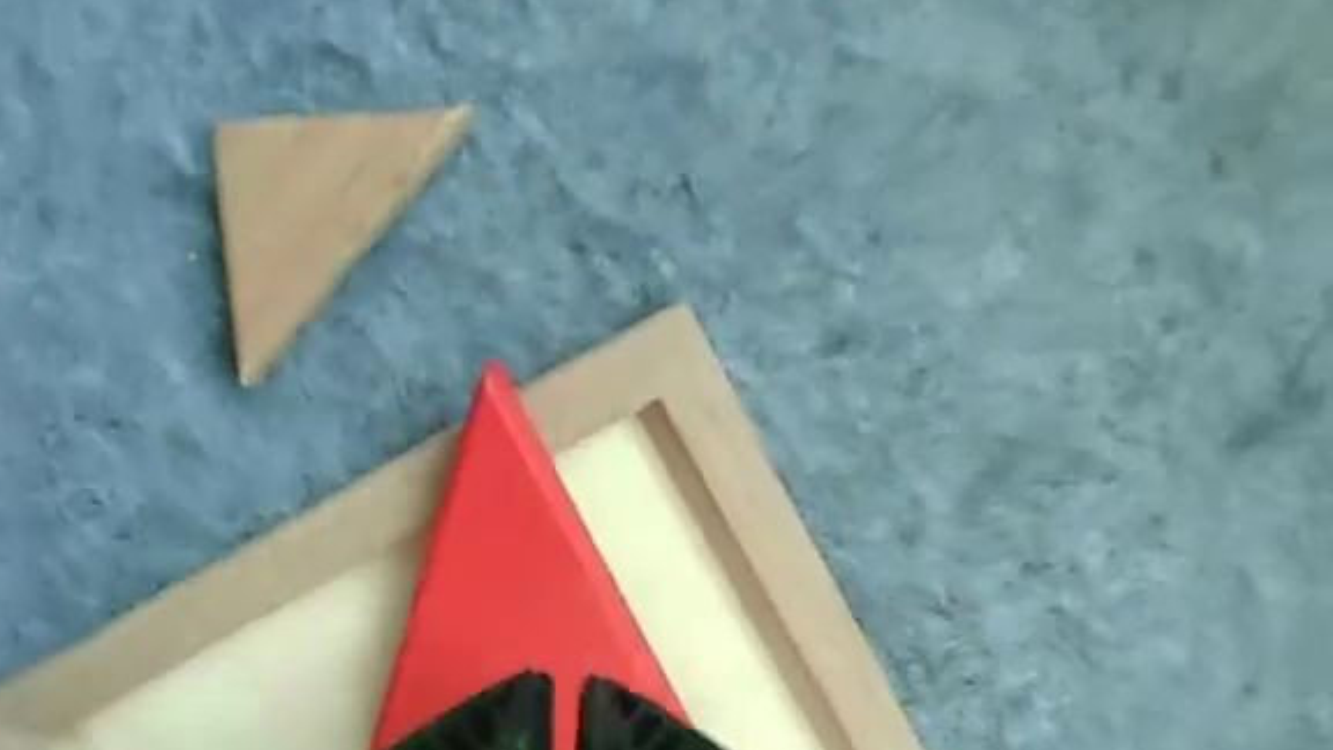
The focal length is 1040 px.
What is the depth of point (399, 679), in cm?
14.6
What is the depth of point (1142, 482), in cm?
16.0
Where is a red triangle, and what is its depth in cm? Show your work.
Position in the image: (512, 579)
Edge pixels: (419, 578), (648, 645)
Apparent span = sqrt((648 - 419)^2 + (645 - 578)^2) = 239 px
Physical span ≈ 3.3 cm
Depth = focal length * physical span / apparent span = 1040 * 3.3 / 239 = 14.4 cm
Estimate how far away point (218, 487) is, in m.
0.153
